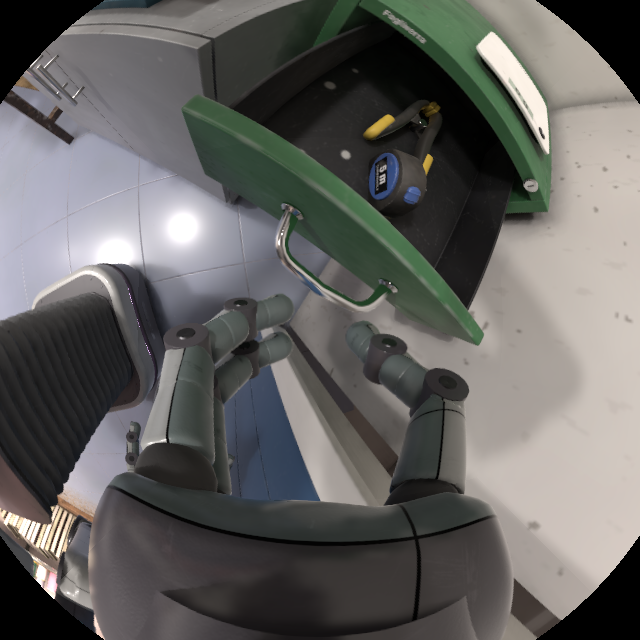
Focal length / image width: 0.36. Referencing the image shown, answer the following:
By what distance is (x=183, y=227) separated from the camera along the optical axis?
70.0 centimetres

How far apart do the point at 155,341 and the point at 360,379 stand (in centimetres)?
70.2

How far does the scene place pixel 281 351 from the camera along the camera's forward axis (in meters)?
0.12

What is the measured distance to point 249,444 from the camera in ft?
1.33

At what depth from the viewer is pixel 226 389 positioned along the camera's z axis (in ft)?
0.30

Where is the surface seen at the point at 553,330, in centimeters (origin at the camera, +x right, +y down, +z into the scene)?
(25.9, 1.2, 16.4)

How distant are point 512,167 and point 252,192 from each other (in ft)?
1.24

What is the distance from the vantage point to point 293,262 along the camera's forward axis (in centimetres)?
17.4

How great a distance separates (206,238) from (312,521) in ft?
2.91

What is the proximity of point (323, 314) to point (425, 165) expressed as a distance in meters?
0.52

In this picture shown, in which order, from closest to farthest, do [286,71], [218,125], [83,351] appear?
[218,125]
[286,71]
[83,351]

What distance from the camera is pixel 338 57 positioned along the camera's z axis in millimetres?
150

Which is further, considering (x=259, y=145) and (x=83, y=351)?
(x=83, y=351)

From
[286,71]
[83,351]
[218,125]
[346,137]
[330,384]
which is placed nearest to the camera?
[218,125]

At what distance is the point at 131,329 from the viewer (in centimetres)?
52.1

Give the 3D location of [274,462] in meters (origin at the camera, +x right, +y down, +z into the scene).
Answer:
(-0.069, 0.216, 0.303)

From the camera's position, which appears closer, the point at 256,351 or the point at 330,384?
the point at 256,351

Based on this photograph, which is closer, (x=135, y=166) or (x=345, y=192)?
(x=345, y=192)

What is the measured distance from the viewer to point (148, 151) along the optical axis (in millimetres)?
435

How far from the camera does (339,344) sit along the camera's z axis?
21.07 inches

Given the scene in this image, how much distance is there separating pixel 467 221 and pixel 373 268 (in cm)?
20.4

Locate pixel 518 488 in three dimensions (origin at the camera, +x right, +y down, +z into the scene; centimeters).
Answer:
(18.9, 16.1, 12.0)

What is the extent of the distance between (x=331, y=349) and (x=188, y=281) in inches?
23.19
